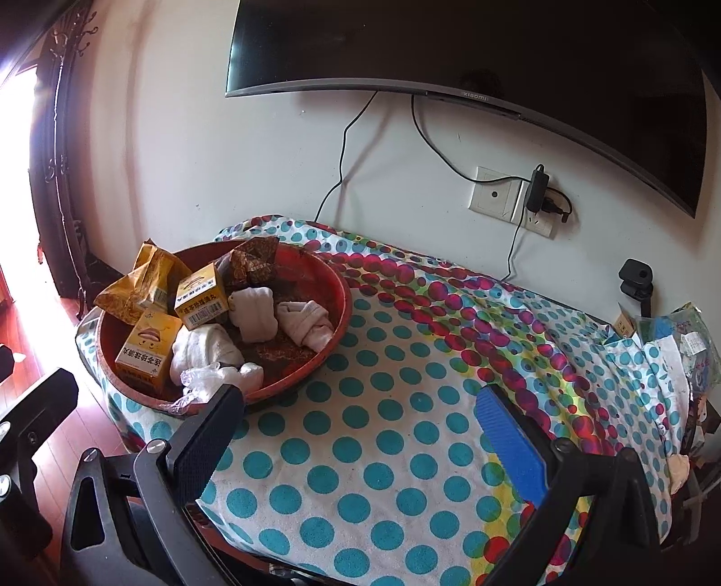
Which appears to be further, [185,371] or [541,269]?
[541,269]

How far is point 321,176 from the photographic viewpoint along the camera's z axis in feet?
1.77

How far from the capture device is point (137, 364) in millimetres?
193

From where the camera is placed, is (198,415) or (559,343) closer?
(198,415)

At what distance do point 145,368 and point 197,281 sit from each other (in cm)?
11.2

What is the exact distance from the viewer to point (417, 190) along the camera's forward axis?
1.594 feet

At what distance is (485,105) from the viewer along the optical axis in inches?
11.42

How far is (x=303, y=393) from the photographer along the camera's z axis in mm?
250

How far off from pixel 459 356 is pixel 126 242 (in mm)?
1533

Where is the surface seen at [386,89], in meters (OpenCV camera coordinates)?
(0.042, -0.347, 0.345)

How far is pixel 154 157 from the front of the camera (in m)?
0.68

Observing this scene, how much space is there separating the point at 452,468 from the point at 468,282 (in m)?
0.35

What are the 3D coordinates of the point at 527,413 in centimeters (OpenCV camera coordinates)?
(18.5, 11.8, 24.9)

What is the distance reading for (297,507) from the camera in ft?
0.53

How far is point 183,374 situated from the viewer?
0.635 ft

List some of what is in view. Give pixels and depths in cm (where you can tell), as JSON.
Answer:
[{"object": "dark television", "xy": [495, 49]}, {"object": "black clamp mount", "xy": [636, 280]}, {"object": "wall socket", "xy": [511, 200], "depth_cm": 41.9}, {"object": "table", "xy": [387, 450], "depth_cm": 21.0}]

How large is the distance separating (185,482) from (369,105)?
57.2 cm

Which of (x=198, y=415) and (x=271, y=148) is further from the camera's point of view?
(x=271, y=148)
